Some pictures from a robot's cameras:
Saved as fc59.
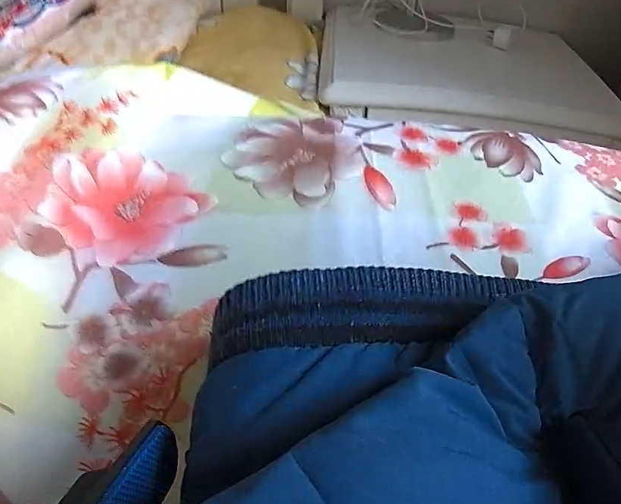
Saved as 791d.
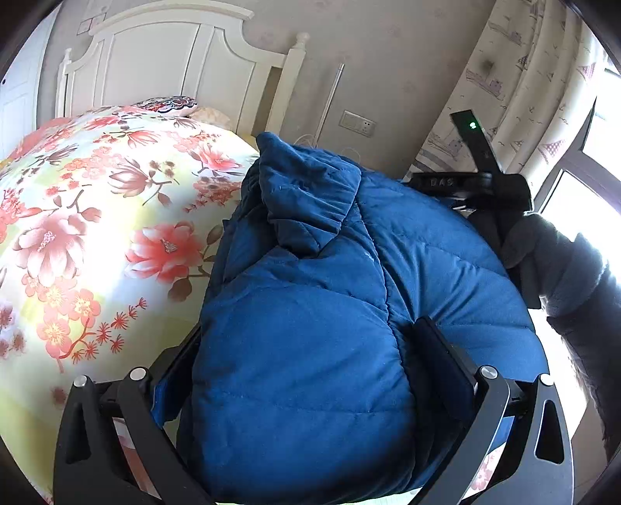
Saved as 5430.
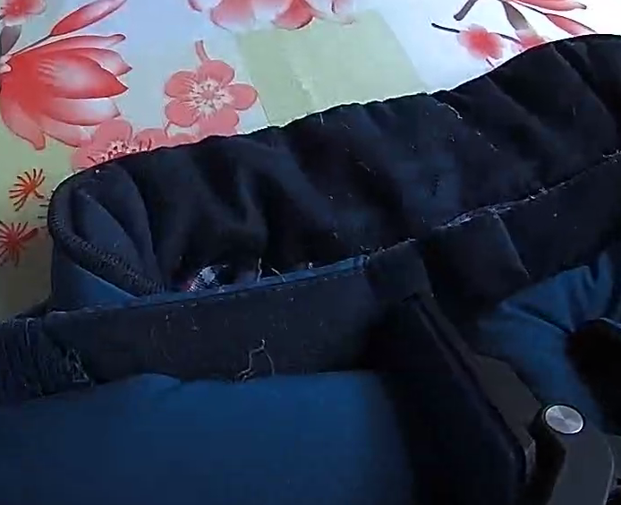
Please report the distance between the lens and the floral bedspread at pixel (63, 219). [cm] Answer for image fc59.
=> 20.0 cm from the camera.
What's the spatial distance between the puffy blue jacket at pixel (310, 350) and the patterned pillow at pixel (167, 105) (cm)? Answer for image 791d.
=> Looks like 93.8 cm.
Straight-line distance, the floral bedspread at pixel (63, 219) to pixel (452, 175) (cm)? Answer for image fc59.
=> About 20.4 cm.
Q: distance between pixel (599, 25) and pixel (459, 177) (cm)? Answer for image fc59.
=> 92.9 cm
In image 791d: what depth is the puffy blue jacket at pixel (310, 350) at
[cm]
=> Maybe 7.9 cm.
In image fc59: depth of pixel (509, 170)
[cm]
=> 25.4 cm or so.
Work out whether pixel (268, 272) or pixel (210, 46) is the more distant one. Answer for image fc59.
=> Pixel (210, 46).
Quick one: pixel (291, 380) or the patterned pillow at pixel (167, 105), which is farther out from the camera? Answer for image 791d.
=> The farther one is the patterned pillow at pixel (167, 105).
